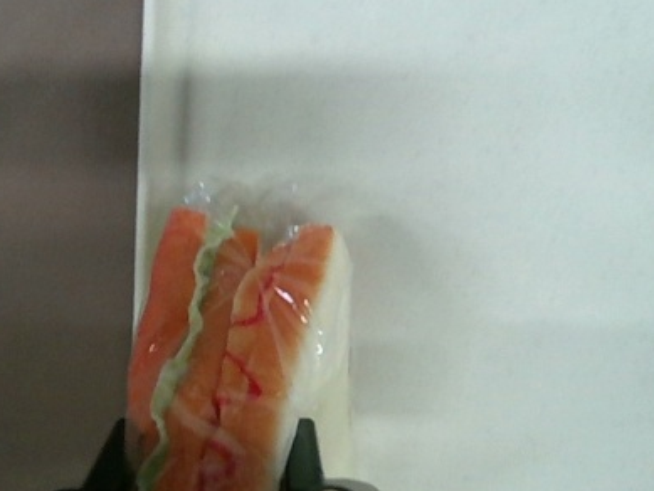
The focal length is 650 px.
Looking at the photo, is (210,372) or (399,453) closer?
(210,372)

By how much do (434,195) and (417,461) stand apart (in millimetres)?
94

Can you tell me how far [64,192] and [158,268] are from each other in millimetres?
64

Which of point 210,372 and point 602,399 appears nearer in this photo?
point 210,372

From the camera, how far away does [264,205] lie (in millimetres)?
200

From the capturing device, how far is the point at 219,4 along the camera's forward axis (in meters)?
0.18

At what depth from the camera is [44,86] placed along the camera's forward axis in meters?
0.19

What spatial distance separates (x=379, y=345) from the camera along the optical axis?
21.5cm

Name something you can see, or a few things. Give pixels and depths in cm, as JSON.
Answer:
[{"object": "sandwich", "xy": [241, 362], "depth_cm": 14.2}]

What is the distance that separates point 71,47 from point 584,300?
0.574 feet

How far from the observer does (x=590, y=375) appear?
21.6 centimetres

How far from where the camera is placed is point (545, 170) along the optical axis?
194mm

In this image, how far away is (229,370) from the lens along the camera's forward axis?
140 millimetres

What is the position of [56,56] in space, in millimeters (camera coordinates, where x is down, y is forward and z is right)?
(-57, 190, -82)

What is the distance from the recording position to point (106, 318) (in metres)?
0.22

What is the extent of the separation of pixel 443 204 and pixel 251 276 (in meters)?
0.07

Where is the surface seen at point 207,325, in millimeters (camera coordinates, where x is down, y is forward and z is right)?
(18, 149, -27)

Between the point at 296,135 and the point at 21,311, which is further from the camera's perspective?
the point at 21,311
